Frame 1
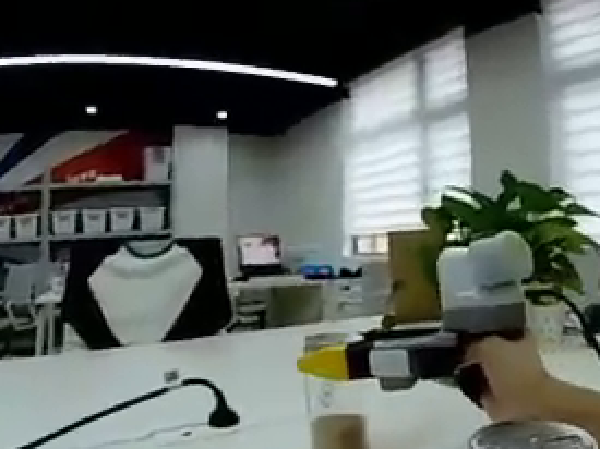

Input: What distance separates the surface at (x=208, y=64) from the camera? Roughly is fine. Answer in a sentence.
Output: The estimated depth of the surface at (x=208, y=64) from the camera is 3.7 m.
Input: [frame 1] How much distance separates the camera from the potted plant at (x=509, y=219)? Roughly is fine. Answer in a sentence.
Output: The camera is separated from the potted plant at (x=509, y=219) by 0.9 m.
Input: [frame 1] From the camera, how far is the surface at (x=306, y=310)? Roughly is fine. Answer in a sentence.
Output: The surface at (x=306, y=310) lies at roughly 3.4 m from the camera.
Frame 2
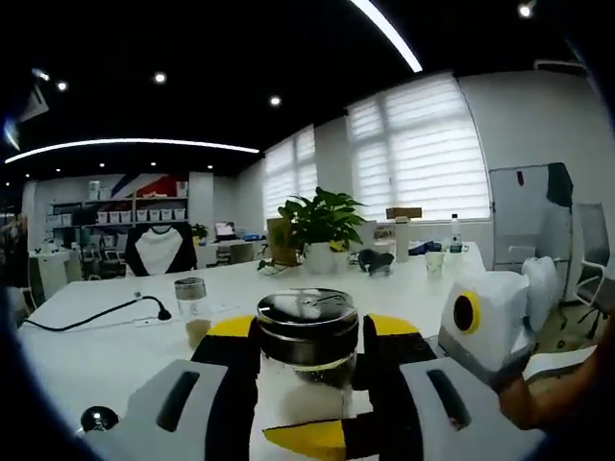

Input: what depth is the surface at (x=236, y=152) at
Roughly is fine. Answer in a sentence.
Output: The z-distance from the camera to the surface at (x=236, y=152) is 4.6 m.
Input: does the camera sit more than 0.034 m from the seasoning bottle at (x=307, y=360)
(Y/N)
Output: Y
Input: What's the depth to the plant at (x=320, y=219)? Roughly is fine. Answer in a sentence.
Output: The image puts the plant at (x=320, y=219) at a depth of 0.8 m.
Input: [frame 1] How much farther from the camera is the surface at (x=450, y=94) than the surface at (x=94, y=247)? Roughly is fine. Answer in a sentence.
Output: The surface at (x=450, y=94) sits deeper in the scene than the surface at (x=94, y=247), by 2.1 m.
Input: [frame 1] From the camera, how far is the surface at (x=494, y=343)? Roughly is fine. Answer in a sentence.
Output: Looking through the camera, the surface at (x=494, y=343) is about 0.3 m away.
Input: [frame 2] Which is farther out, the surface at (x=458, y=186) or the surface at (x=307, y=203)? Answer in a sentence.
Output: Of the surface at (x=458, y=186) and the surface at (x=307, y=203), the more distant from the viewpoint is the surface at (x=458, y=186).
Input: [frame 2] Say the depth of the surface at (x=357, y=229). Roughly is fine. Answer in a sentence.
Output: The z-distance from the camera to the surface at (x=357, y=229) is 1.3 m.
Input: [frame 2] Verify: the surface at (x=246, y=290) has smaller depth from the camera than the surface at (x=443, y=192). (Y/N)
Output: Y
